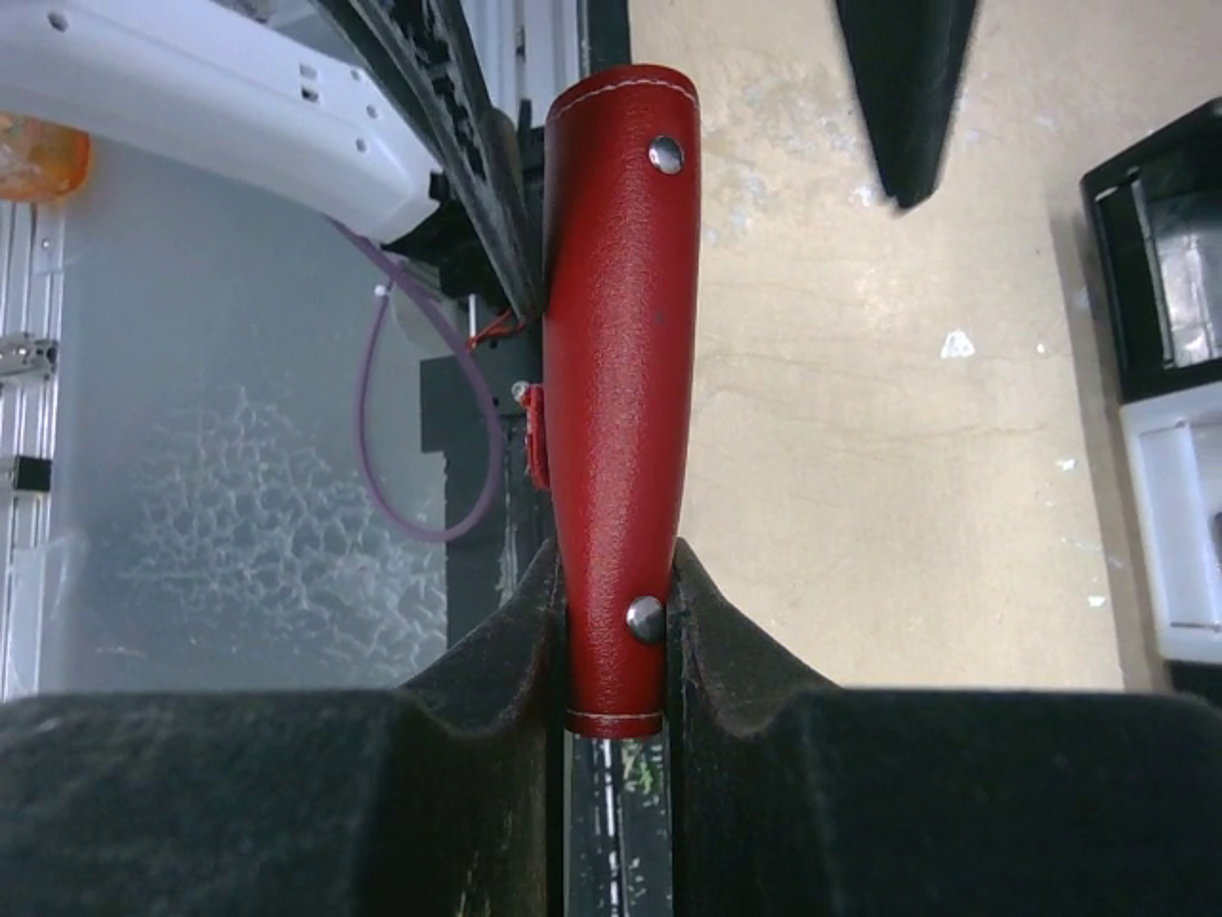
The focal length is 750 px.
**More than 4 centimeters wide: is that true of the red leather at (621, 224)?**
Nope.

